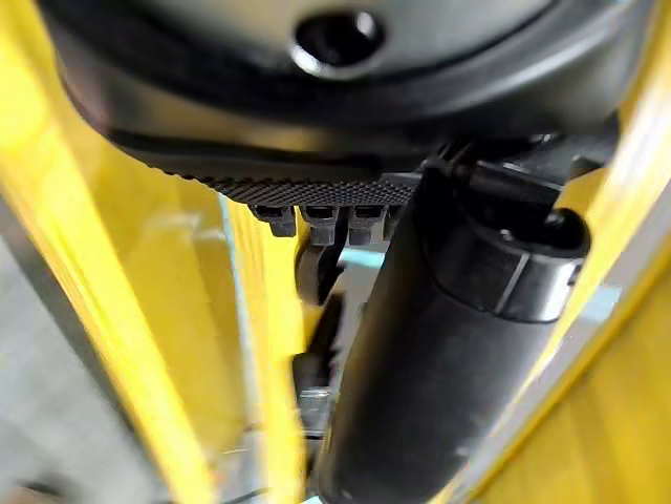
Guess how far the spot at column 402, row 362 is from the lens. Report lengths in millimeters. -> It's roughly 66mm from the lens.
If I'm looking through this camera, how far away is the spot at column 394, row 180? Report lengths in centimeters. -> The depth is 6.6cm.
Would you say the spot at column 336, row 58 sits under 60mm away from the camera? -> yep
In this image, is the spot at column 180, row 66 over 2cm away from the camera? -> yep
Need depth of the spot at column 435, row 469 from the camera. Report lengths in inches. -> It's roughly 3.1in from the lens.
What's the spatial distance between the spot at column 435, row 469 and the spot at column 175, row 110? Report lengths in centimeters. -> They're about 9.4cm apart.
